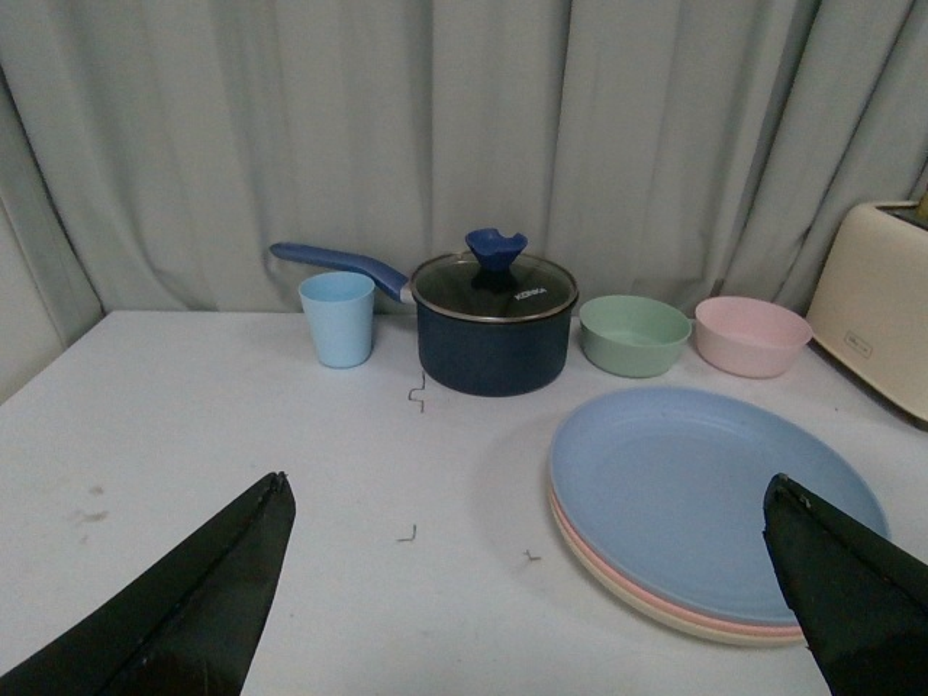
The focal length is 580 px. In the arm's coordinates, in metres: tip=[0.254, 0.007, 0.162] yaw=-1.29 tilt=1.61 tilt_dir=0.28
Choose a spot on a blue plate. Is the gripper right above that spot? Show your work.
Blue plate: pixel (661, 471)
Where the gripper would land: below the image
Offset right in the image: about 0.160 m
Offset up in the image: about 0.288 m
Image right, in the arm's axes = (cos(yaw), sin(yaw)) = (cos(-1.29), sin(-1.29)) = (0.277, -0.961)
Image up, in the arm's axes = (-sin(yaw), cos(yaw)) = (0.961, 0.277)
Move = offset right * image right + offset up * image up = 0.160 * (0.277, -0.961) + 0.288 * (0.961, 0.277) = (0.321, -0.074) m
Target = tip + move = (0.254, 0.007) + (0.321, -0.074) = (0.575, -0.067) m
Length of the move = sqrt(0.321^2 + (-0.074)^2) = 0.329 m
Lined up (within 0.02 m)? 0.329 >= 0.02, so no
